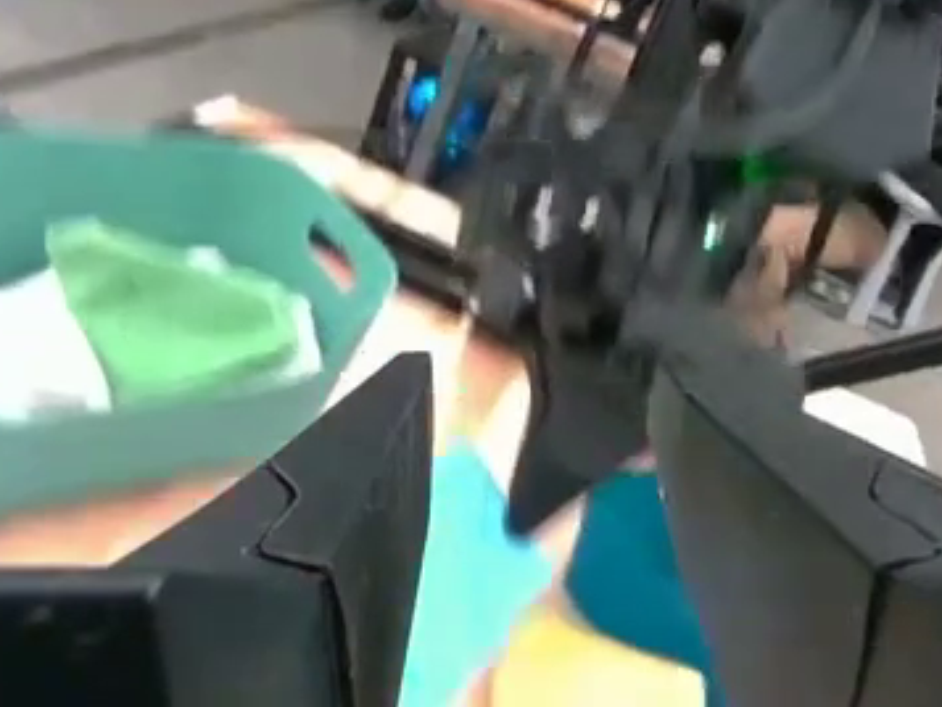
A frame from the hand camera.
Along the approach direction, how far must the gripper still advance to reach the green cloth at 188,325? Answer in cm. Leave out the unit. 32.0
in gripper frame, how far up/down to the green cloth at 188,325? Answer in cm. 14.4 down
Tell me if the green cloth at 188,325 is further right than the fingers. No.
